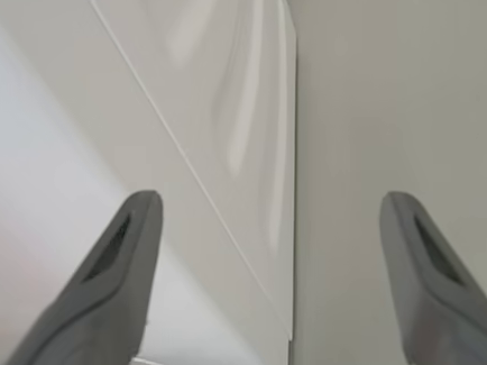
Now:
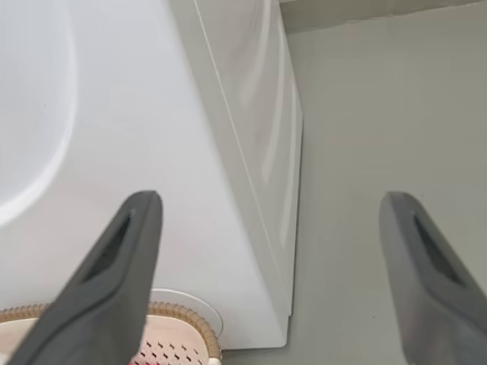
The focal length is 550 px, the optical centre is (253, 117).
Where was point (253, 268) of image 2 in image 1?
[221, 328]
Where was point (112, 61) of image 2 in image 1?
out of view
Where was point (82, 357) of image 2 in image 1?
on the gripper
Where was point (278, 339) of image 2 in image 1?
out of view
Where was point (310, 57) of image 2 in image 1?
out of view
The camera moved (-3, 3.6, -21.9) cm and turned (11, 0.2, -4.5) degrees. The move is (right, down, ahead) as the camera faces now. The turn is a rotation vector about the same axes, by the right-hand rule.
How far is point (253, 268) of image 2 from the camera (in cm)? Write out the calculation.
Match in image 1: (221, 328)
Lens distortion: small
With the camera's turn undone = (221, 328) rotated by (-11, -0.2, 4.5) degrees = (193, 457)
Disparity in y = 457 - 268 = 189 px
Pixels from centre = 457 - 117 = 340 px
Depth = (focal length * move down - pixels from centre * move ahead) / disparity = (550 * 3.6 - 340 * (-21.9)) / 189 = (1980 - (-7446)) / 189 = 9426 / 189 = 49.9 cm
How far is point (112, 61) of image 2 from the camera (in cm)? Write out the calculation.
Match in image 1: out of view, so can't triangulate
Depth: about 38.3 cm
